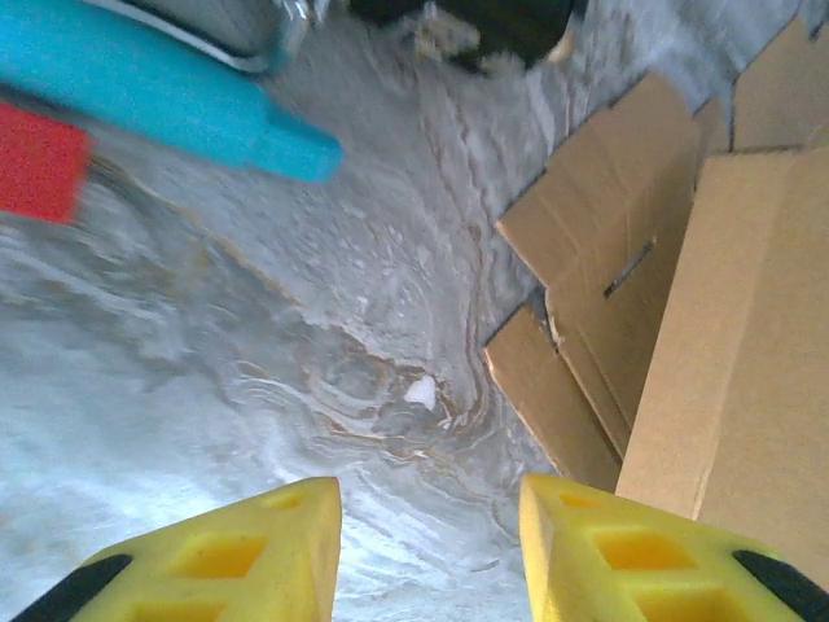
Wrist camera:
When adding a border on one side to centre the teal handle, which side gets the border, right or left?
Options: right | left
Answer: left
Pushing it away from the image centre, which direction does the teal handle go: left or right?
Options: left | right
Answer: left
